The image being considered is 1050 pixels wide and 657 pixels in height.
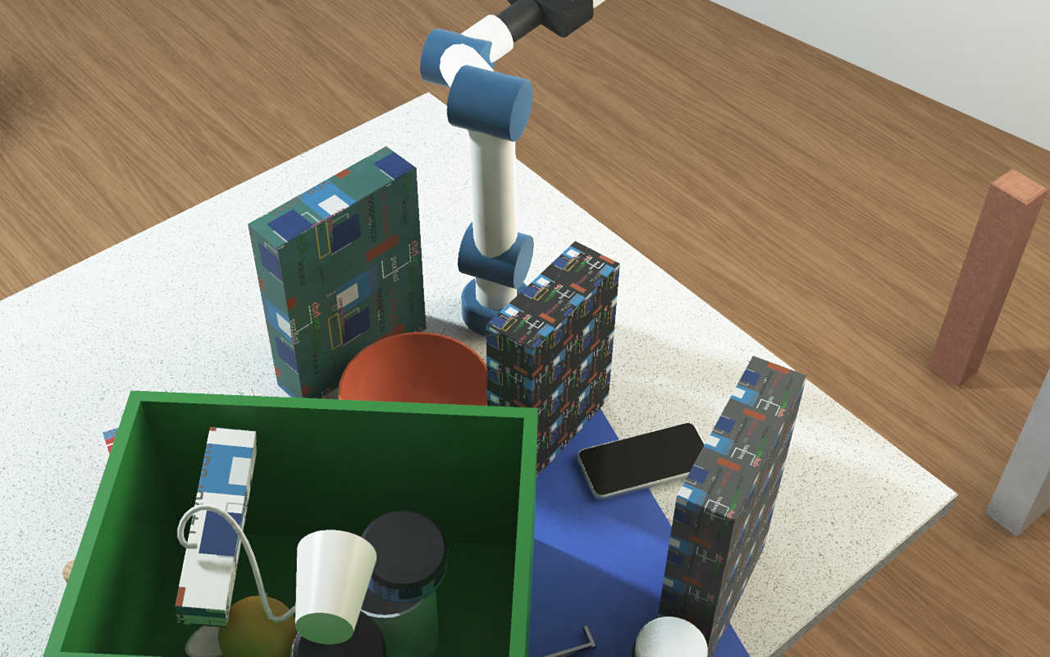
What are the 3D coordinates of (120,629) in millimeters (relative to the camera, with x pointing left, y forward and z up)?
(385, 1275, -286)

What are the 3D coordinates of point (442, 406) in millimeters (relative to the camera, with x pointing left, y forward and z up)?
(80, 1304, -76)

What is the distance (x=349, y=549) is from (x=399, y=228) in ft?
1.488

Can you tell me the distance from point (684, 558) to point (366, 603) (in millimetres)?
364

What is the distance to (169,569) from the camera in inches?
56.21

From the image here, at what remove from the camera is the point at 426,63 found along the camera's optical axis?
1.648 meters

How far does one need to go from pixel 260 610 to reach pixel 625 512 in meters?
0.445

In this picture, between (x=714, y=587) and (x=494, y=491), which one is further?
(x=494, y=491)

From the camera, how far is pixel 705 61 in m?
3.545

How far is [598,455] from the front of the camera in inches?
60.36

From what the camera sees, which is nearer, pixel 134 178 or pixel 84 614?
pixel 84 614

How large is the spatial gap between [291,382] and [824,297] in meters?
1.664

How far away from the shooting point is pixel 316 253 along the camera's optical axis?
144.6cm

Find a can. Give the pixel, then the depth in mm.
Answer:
(406, 556), 1267 mm

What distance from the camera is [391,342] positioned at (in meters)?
1.596

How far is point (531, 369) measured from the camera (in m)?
1.370

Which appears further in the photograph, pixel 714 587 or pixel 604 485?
pixel 604 485

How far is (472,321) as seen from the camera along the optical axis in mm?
1660
